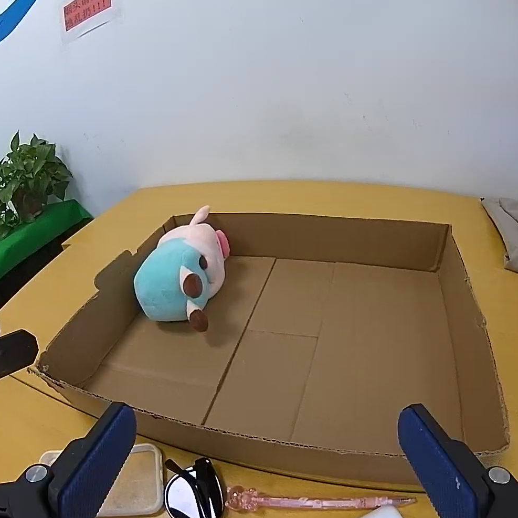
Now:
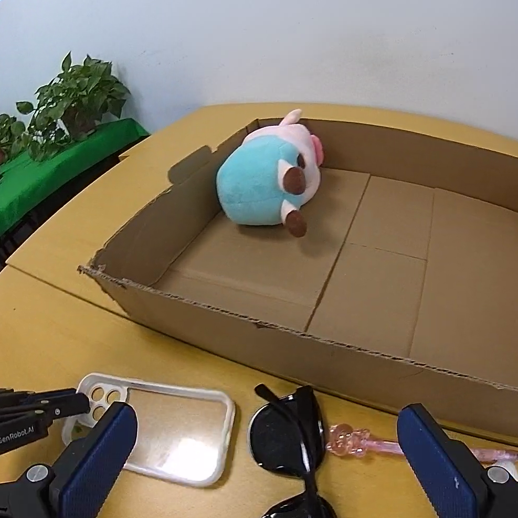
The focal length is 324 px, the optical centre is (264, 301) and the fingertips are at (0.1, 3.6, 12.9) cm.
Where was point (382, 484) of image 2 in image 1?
out of view
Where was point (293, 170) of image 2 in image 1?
[190, 277]
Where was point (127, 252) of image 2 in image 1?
[65, 353]
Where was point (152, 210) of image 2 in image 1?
[83, 315]
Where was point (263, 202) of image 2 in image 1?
[170, 304]
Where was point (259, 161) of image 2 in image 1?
[166, 268]
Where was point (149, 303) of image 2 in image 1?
[82, 398]
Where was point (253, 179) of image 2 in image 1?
[161, 285]
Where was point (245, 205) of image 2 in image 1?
[158, 307]
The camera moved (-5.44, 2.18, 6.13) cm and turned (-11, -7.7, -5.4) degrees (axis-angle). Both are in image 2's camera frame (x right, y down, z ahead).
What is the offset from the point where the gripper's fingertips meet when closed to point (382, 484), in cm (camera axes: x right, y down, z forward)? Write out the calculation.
Match in image 1: out of view, so can't triangulate
Depth ≈ 17.9 cm
Right of the camera ≈ 7.8 cm
Down from the camera ≈ 12.1 cm
From the fingertips = (right, down, depth) - fingertips = (7.8, 12.1, 17.9) - (0.1, 3.6, 12.9) = (7.7, 8.5, 5.0) cm
Between the fingers? no
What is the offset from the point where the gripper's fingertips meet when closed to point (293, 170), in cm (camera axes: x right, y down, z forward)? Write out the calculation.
Match in image 1: (190, 277)
Lens distortion: small
With the camera's turn undone = (190, 277) rotated by (11, 7.7, 5.4) degrees = (239, 209)
Disparity in x = 239 - 293 = -54 px
Pixels from centre = 239 - 264 = -25 px
Depth = (focal length · move right - pixels from centre · move ahead) / disparity = (324 · (-5.44) - (-25) · 6.13) / (-54) = (-1762.56 - (-153.25)) / (-54) = -1609.31 / (-54) = 29.8 cm
Right of the camera ≈ 2.8 cm
Down from the camera ≈ -12.8 cm
From the fingertips = (right, down, depth) - fingertips = (2.8, -12.8, 29.8) - (0.1, 3.6, 12.9) = (2.7, -16.4, 16.9) cm
Between the fingers? no
